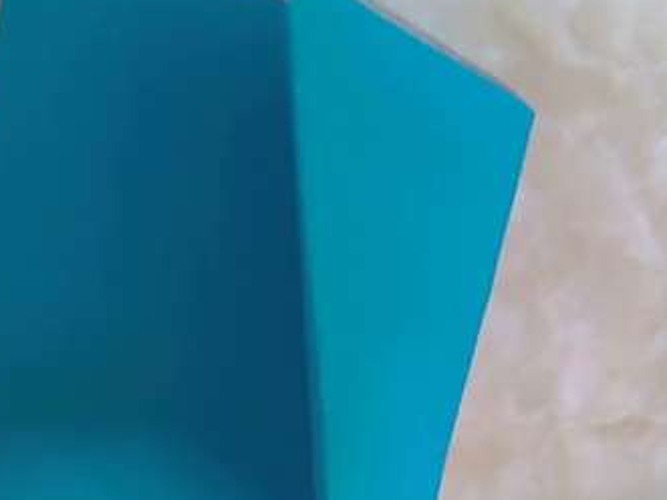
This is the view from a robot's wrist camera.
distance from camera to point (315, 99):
12.8 cm.
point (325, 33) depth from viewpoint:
12.7 cm.
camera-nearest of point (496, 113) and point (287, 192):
Point (287, 192).
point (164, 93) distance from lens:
11.3 cm.
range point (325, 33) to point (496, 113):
3.9 cm.
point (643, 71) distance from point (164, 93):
10.8 cm.
